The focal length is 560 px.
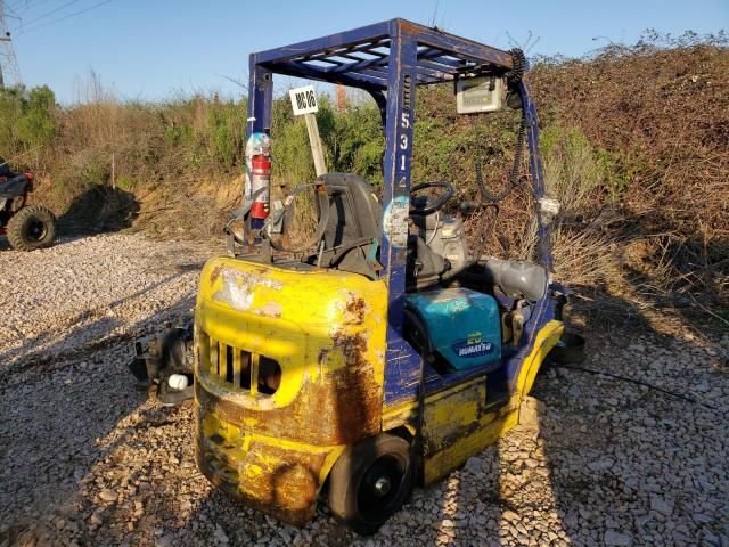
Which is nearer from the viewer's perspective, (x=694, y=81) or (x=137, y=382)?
(x=137, y=382)

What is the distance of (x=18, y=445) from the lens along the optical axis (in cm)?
336

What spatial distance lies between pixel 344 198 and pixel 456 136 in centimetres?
664

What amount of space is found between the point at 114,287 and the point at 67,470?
4261mm

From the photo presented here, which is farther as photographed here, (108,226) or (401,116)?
(108,226)

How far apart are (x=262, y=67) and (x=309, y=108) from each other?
82.1 inches

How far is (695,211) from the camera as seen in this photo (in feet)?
22.3

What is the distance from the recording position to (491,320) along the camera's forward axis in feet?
10.2

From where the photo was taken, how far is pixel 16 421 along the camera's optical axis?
12.0 ft

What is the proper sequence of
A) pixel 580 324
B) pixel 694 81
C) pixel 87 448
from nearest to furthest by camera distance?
pixel 87 448
pixel 580 324
pixel 694 81

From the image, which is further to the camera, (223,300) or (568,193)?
(568,193)

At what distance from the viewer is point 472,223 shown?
733cm

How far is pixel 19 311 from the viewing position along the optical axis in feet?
19.8

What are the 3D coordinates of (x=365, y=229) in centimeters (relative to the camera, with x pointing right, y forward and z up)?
(0, 296, 23)

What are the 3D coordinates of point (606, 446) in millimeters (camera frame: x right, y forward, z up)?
(1496, 3438, -1067)

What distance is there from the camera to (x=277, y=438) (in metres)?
2.45

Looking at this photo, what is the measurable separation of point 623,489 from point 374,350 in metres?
1.70

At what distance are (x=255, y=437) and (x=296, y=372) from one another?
0.39 metres

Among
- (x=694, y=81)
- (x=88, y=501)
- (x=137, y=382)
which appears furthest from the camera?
(x=694, y=81)

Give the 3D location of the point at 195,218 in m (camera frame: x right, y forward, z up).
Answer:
(-3.49, 11.47, 1.14)

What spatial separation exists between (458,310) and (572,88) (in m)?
7.63

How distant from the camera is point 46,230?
9508 millimetres

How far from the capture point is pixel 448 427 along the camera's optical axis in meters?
2.89
